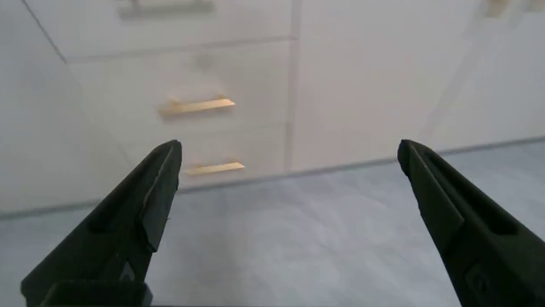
<question>What's the depth to pixel [374, 41]? Report lengths in cm. Answer in a sentence.</question>
<answer>From the look of it, pixel [374, 41] is 58.4 cm from the camera.</answer>
<question>How much extra distance from the camera does pixel [533, 190] have compared with pixel [233, 9]? Report lengths in cm. Answer in a sentence.</question>
<answer>Compared with pixel [233, 9], pixel [533, 190] is farther from the lens by 51.2 cm.</answer>
<question>i need the depth for pixel [320, 250]
Report lengths in cm. Answer in a sentence.</question>
<answer>The camera sees pixel [320, 250] at a depth of 88.9 cm.</answer>
<question>I want to know how far pixel [374, 41] is from pixel [533, 190]. Report lengths in cm. Answer in a sentence.</question>
<answer>From pixel [374, 41] to pixel [533, 190] it is 87.7 cm.</answer>
<question>How far back from the lens is pixel [328, 291]? Report lengths in cm. Answer in a sentence.</question>
<answer>The range from the camera to pixel [328, 291] is 83.4 cm.</answer>
<question>Which is farther out, pixel [233, 80] or pixel [527, 157]? Answer in a sentence.</question>
<answer>Between pixel [233, 80] and pixel [527, 157], the one lying at greater depth is pixel [527, 157].</answer>
<question>What's the 3D distance pixel [233, 80] to pixel [527, 157]? Report lengths in cm. Answer in a sentence.</question>
<answer>The distance from pixel [233, 80] to pixel [527, 157] is 111.4 cm.</answer>
